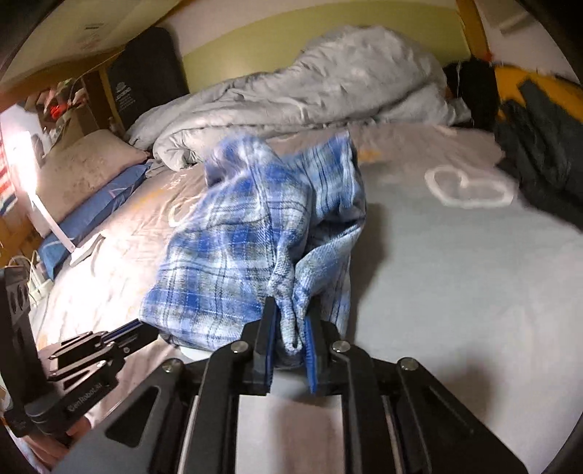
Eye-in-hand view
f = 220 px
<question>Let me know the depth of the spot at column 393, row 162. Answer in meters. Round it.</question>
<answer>0.33 m from the camera.</answer>
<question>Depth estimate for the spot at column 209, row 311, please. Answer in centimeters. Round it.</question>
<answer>About 13 cm from the camera.</answer>
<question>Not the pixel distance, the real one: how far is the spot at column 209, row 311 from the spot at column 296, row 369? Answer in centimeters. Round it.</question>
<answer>approx 7 cm</answer>
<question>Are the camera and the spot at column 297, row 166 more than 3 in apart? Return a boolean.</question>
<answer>True</answer>
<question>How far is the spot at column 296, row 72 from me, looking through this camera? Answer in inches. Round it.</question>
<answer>The spot at column 296, row 72 sits about 22 in away.</answer>
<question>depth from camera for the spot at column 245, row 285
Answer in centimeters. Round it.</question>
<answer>Its depth is about 13 cm.</answer>
